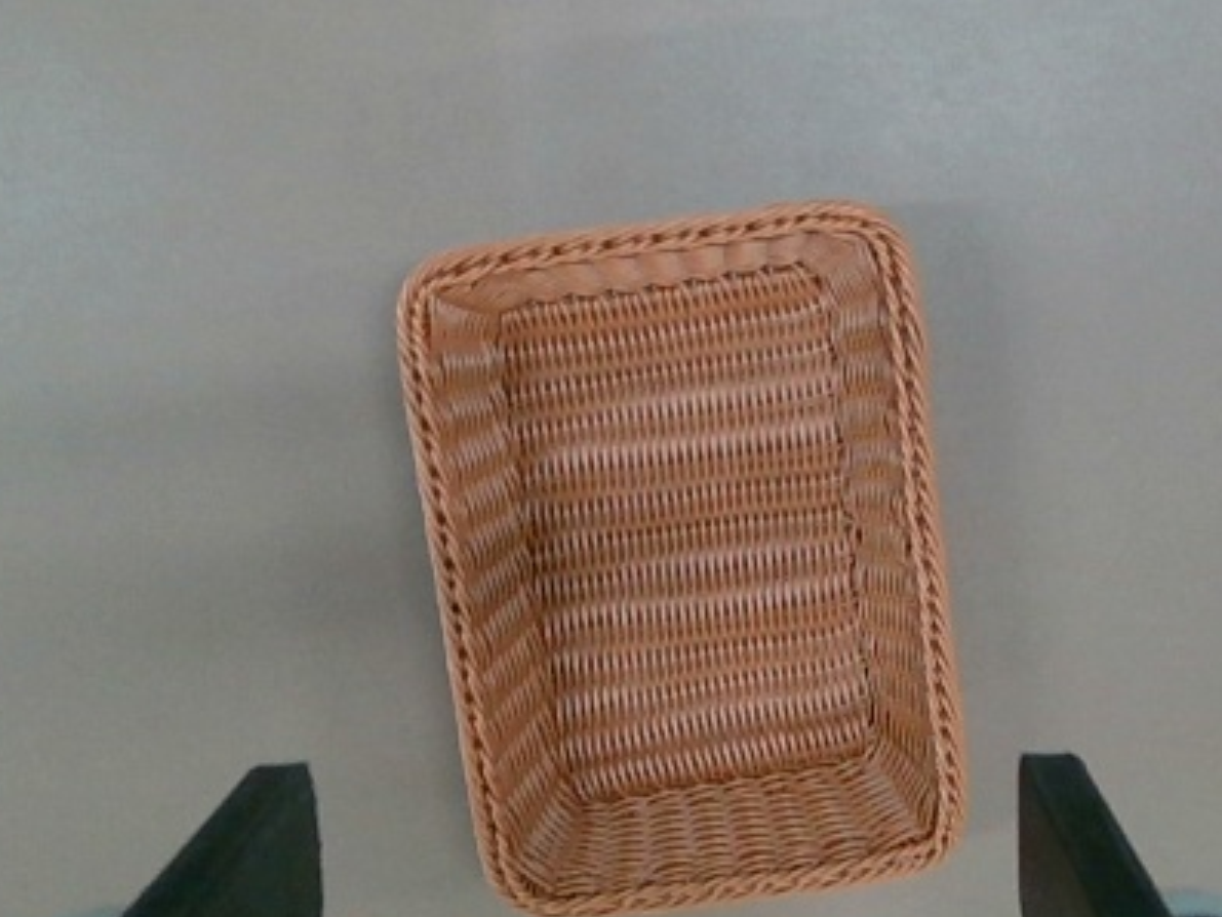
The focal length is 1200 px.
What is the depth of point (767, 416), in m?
0.623
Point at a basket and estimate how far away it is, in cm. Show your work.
Pixel: (669, 416)
Edges: (646, 229), (735, 897)
Span in pixels = sqrt((735 - 646)^2 + (897 - 229)^2) = 674 px
Actual span ≈ 33.7 cm
Distance = focal length * actual span / span in pixels = 1200 * 33.7 / 674 = 60.0 cm
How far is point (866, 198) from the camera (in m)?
0.612
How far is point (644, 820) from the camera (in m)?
0.639
